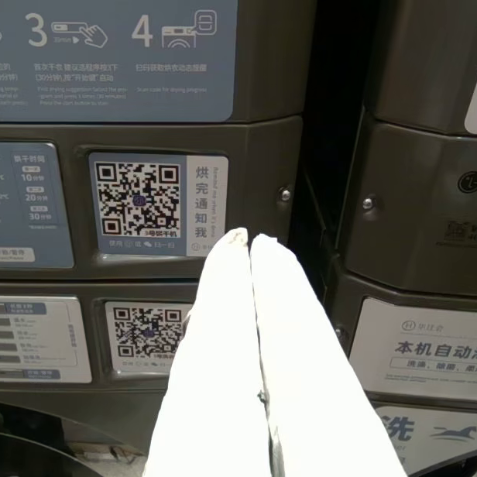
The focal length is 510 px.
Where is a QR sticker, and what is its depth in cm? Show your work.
Location: (138, 187)
Edges: (97, 199), (180, 199)
Apparent span = 180 − 97 = 83 px
Physical span ≈ 6.2 cm
Distance = focal length × physical span ÷ apparent span = 510 × 6.2 ÷ 83 = 38.1 cm
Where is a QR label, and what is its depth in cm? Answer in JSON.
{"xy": [145, 322], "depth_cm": 45.6}
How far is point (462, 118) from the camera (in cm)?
33.4
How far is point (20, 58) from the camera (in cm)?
31.8
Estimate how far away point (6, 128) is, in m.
0.34
